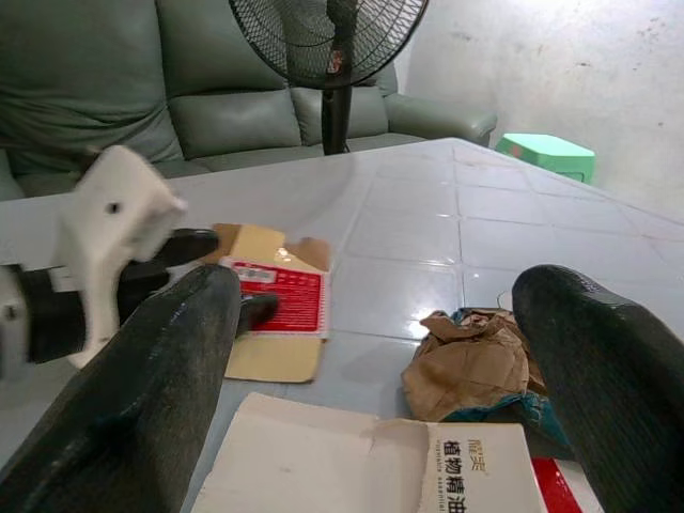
Operator: distance from camera to the surface at (305, 358)? Answer in a sentence.
Robot: Relative to the camera, the surface at (305, 358) sits at a depth of 26.7cm.
Operator: the depth at the surface at (150, 325)? Answer in a sentence.
Robot: The z-distance from the camera to the surface at (150, 325) is 6.9cm.
Operator: Tell me how far into the scene the surface at (139, 260) sits, measured from the camera. Answer in a sentence.
Robot: In this image, the depth of the surface at (139, 260) is roughly 23.6cm.
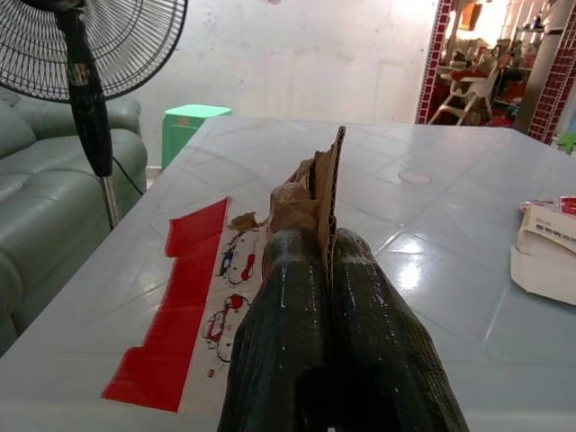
Operator: distance from camera to the surface at (474, 211)? Answer in a sentence.
Robot: Relative to the camera, the surface at (474, 211) sits at a depth of 44.3cm.
Operator: the depth at the surface at (554, 219)? Answer in a sentence.
Robot: The z-distance from the camera to the surface at (554, 219) is 37.9cm.
Operator: Tell me how far into the scene the surface at (61, 38) sits, measured from the camera. Answer in a sentence.
Robot: In this image, the depth of the surface at (61, 38) is roughly 64.2cm.
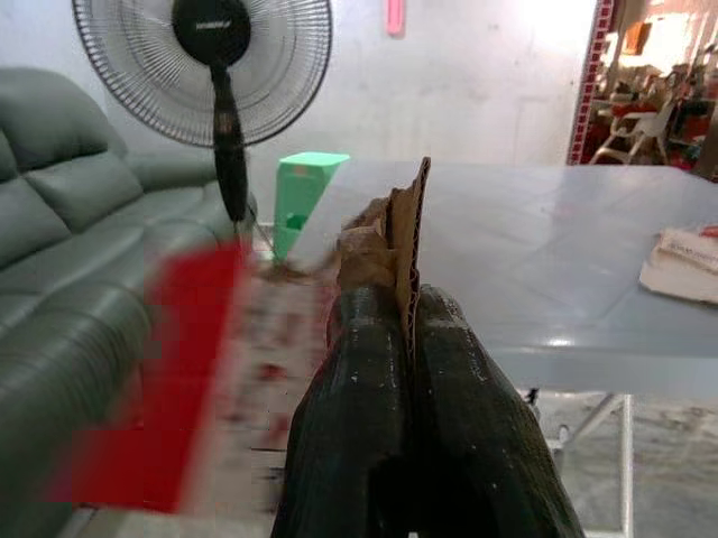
Operator: distance from camera to the surface at (414, 276)? Answer in a sentence.
Robot: Relative to the camera, the surface at (414, 276) sits at a depth of 8.6cm.
Operator: the depth at the surface at (525, 341)? Answer in a sentence.
Robot: The z-distance from the camera to the surface at (525, 341) is 36.9cm.
Operator: Tell me how far into the scene the surface at (278, 105) sits, measured from the camera. Answer in a sentence.
Robot: In this image, the depth of the surface at (278, 105) is roughly 85.3cm.
